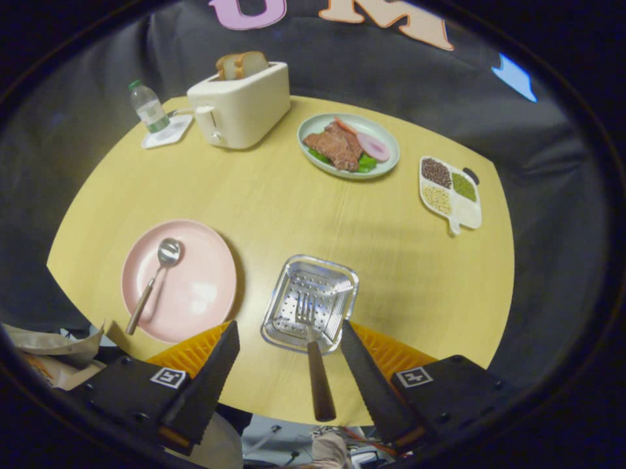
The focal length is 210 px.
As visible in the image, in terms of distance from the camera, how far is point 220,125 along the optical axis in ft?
1.035

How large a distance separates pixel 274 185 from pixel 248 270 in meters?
0.176

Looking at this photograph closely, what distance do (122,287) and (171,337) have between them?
0.133 metres

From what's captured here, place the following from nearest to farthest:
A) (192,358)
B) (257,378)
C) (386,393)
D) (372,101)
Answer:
(386,393), (192,358), (257,378), (372,101)

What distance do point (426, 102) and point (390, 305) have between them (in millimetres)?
627

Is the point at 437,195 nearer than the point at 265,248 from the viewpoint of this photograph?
No

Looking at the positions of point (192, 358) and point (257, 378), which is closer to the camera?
point (192, 358)

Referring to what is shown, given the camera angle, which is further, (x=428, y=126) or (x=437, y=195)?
(x=428, y=126)

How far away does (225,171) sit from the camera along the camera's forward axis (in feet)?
1.229

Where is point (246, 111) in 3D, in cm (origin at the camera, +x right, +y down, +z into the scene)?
(-10.9, -24.7, 30.0)

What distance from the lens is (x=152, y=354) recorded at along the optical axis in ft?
0.753

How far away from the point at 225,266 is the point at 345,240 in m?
0.192

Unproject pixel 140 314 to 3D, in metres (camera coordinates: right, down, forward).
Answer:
(-0.257, 0.136, 0.220)

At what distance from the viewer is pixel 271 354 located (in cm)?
26.1

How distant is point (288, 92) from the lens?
0.395 metres

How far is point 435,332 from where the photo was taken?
29.0 cm

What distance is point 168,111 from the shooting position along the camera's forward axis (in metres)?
0.464

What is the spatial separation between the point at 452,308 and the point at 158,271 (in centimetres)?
51.8

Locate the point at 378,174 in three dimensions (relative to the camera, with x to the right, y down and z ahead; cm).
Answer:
(11.8, -12.3, 35.5)

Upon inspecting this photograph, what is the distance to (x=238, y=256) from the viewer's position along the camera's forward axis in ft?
1.043

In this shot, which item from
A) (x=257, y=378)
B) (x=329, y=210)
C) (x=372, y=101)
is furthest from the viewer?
(x=372, y=101)

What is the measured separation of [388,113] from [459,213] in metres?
0.425

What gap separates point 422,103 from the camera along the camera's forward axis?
1.473ft
